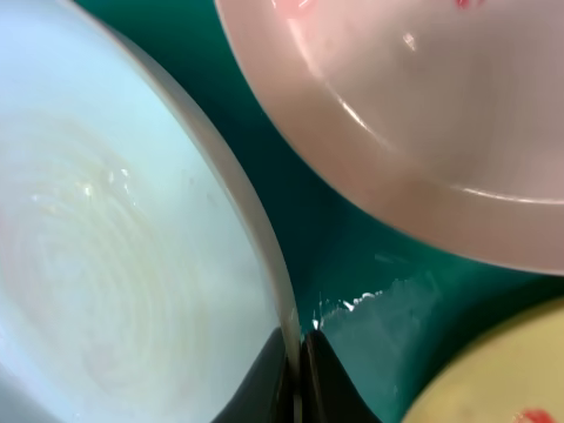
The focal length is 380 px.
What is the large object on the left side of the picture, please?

A pale, round dish

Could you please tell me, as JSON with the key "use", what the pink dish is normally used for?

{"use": "holding or serving food"}

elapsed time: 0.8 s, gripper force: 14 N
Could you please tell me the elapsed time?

0.8 s

Could you estimate how far the yellow-green plate near x=558, y=376 is from the camera?

About 115 mm

Is the spot at pixel x=363, y=290 in front of the white plate near x=476, y=106, as seen from the camera? Yes or no?

No

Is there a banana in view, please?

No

Find the distance between the spot at pixel x=284, y=60 and the camera.

About 118 mm

